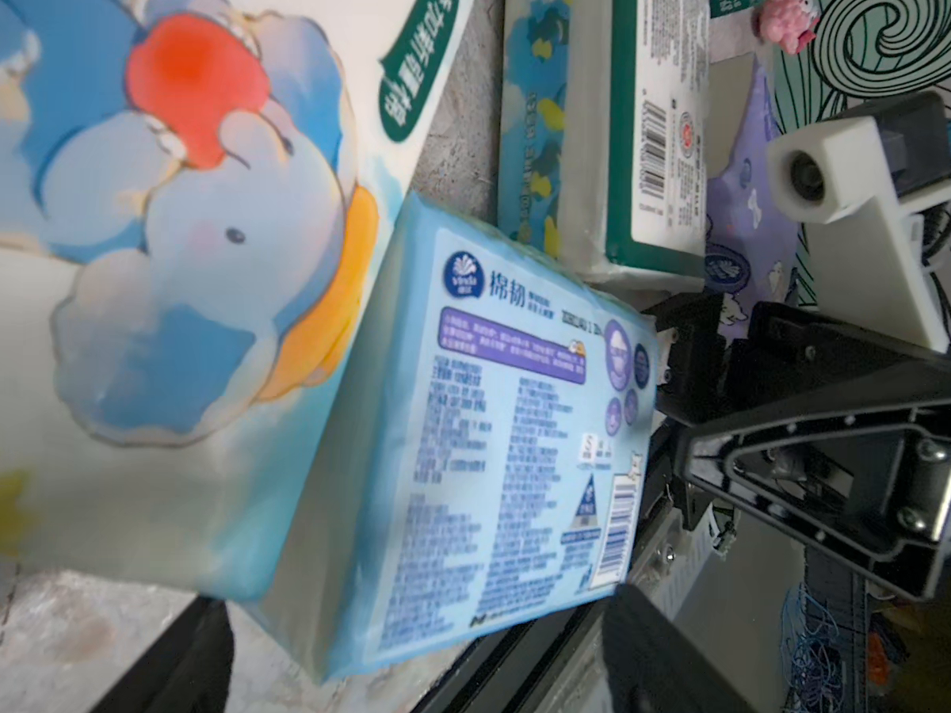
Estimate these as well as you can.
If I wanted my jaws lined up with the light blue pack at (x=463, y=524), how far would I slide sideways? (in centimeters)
1.0 cm to the right
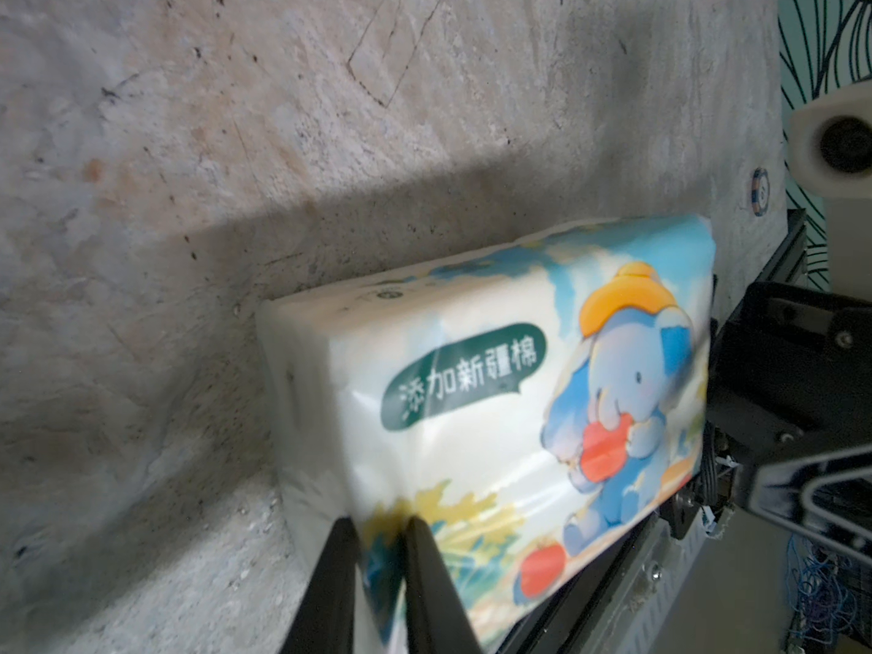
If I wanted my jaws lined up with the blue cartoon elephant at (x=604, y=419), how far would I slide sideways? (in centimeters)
6.5 cm to the right
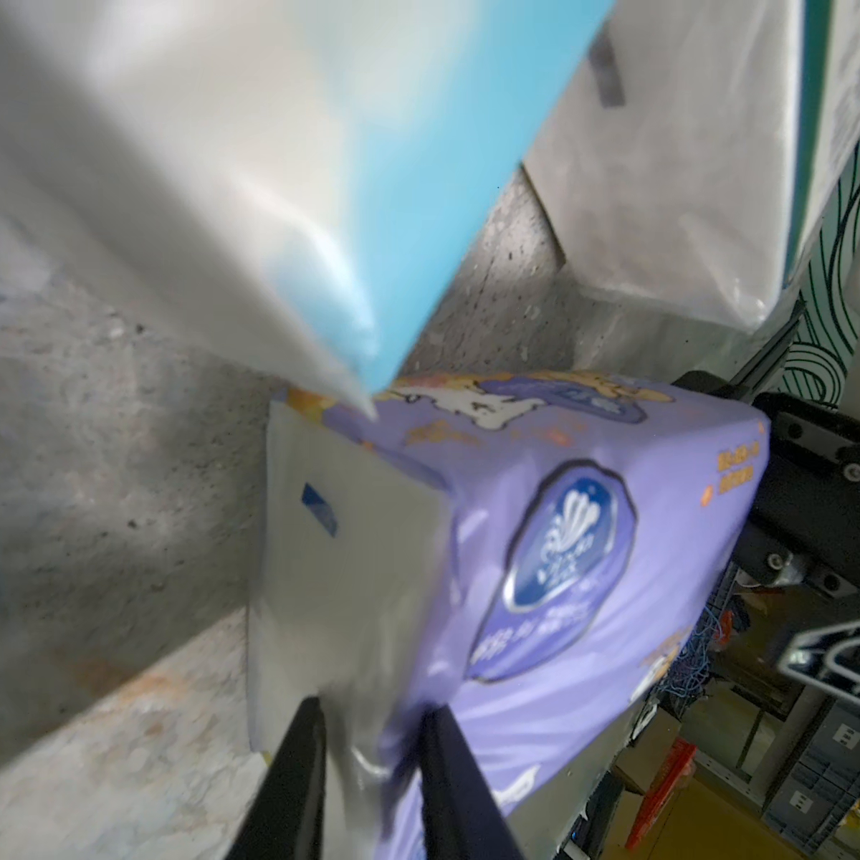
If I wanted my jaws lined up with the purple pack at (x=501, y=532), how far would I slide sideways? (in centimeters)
2.2 cm to the right
